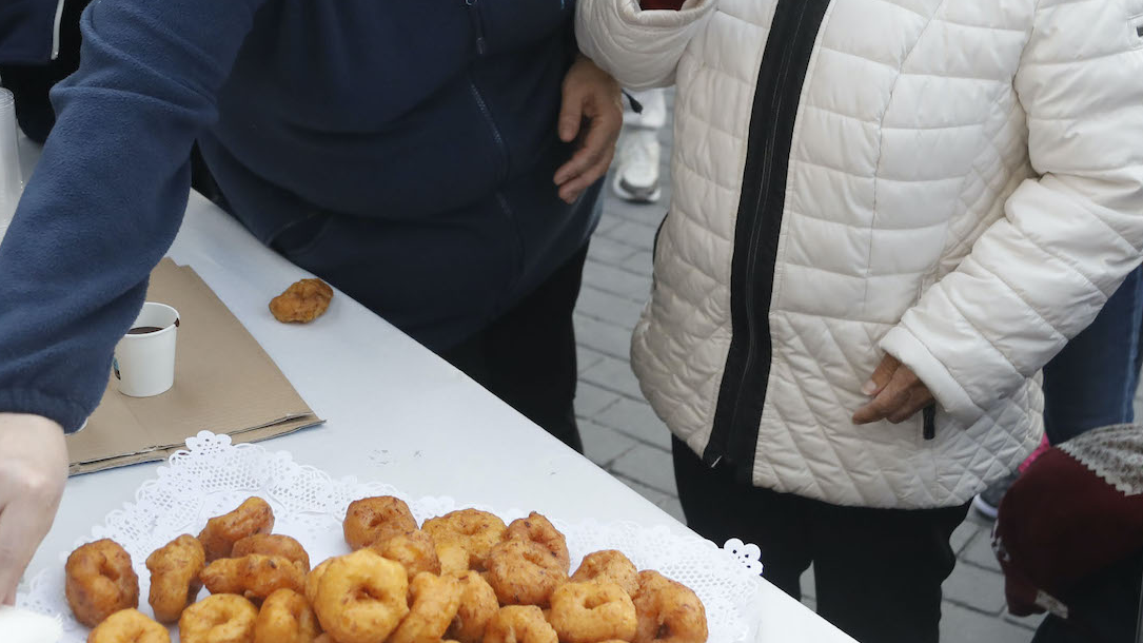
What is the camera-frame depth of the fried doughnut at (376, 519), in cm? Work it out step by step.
Edge pixels: (344, 537), (413, 515)
Real span parallel to the image plane ≈ 6.9 cm
Apparent span = sqrt((413 - 344)^2 + (537 - 515)^2) = 72 px
Focal length ≈ 1570 px
Depth = focal length * real span / apparent span = 1570 * 6.9 / 72 = 150.5 cm
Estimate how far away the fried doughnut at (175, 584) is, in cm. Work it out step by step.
Edge pixels: (175, 537), (175, 622)
Real span parallel to the image plane ≈ 7.6 cm
Apparent span = 622 - 537 = 85 px
Depth = focal length * real span / apparent span = 1570 * 7.6 / 85 = 140.4 cm
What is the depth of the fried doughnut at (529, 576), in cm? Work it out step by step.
Edge pixels: (483, 571), (566, 572)
Real span parallel to the image plane ≈ 7.5 cm
Apparent span = sqrt((566 - 483)^2 + (572 - 571)^2) = 83 px
Depth = focal length * real span / apparent span = 1570 * 7.5 / 83 = 141.9 cm
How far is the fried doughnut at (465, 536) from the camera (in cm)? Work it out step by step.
Edge pixels: (421, 528), (505, 528)
Real span parallel to the image plane ≈ 8.0 cm
Apparent span = 505 - 421 = 84 px
Depth = focal length * real span / apparent span = 1570 * 8.0 / 84 = 149.5 cm
